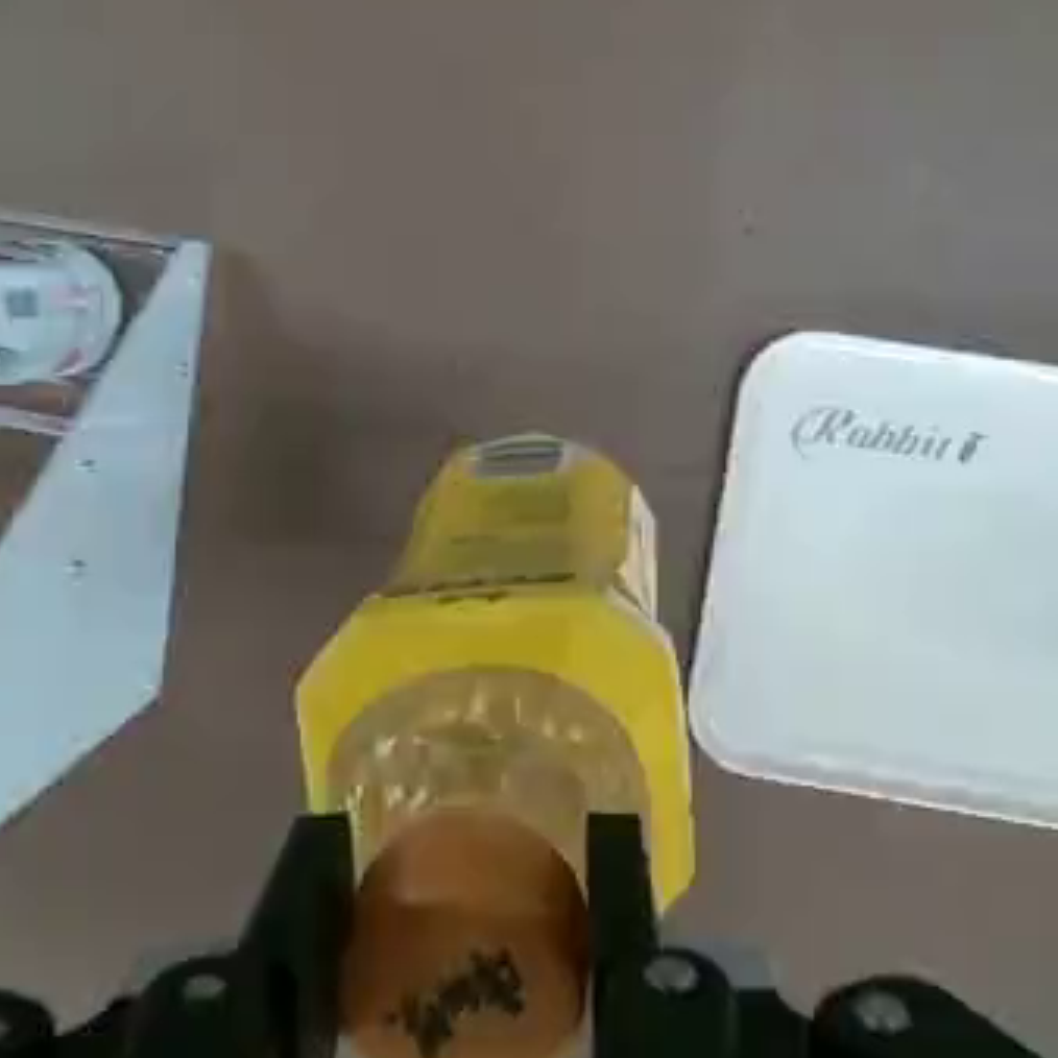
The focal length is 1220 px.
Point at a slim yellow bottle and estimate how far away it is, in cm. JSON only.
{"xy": [493, 702], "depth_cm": 16.9}
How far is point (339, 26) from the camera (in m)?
0.58
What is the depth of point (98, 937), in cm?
65.7
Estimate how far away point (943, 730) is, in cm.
59.0
